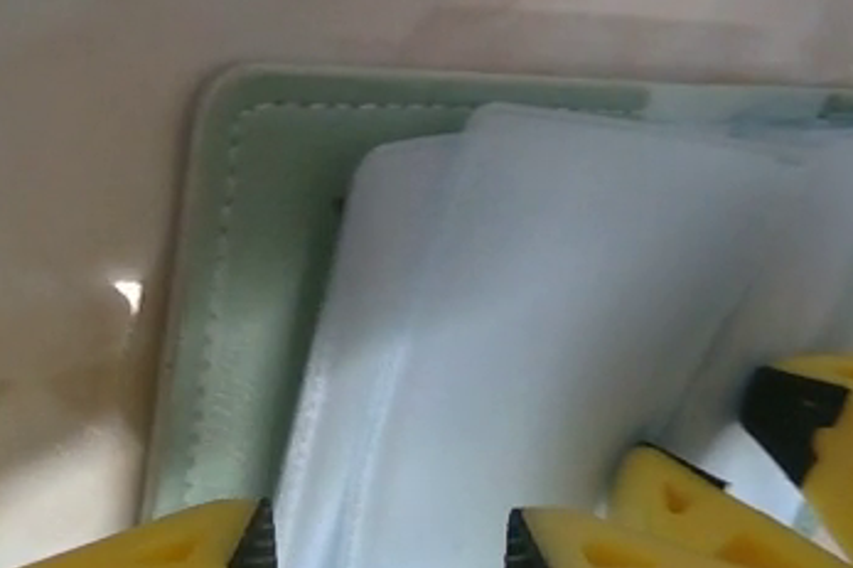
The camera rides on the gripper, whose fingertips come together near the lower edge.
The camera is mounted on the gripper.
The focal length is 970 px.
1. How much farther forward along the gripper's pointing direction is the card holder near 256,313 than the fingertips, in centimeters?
Ignoring sideways offset, the card holder near 256,313 is ahead of the fingertips along the tool axis by 1.7 cm.
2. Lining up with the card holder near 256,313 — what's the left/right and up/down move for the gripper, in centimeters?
Depth aside, aligning with the card holder near 256,313 needs a move of 1.4 cm left and 1.6 cm up.
